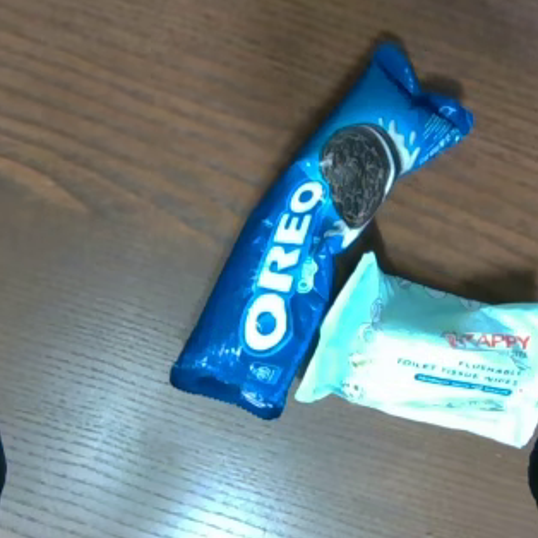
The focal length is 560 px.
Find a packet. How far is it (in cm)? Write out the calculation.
Location: (429, 355)
Endpoints: (418, 420), (449, 295)
Size in the image = √((449 - 418)² + (420 - 295)²) = 129 px
Real size ≈ 6.4 cm
Distance = focal length × real size / size in the image = 560 × 6.4 / 129 = 27.8 cm
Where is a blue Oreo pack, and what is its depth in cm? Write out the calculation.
Location: (394, 124)
Endpoints: (210, 397), (418, 85)
Size in the image = √((418 - 210)² + (397 - 85)²) = 375 px
Real size ≈ 18.7 cm
Distance = focal length × real size / size in the image = 560 × 18.7 / 375 = 27.9 cm
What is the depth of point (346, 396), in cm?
27.4
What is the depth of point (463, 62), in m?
0.289
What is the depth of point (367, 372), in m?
0.267
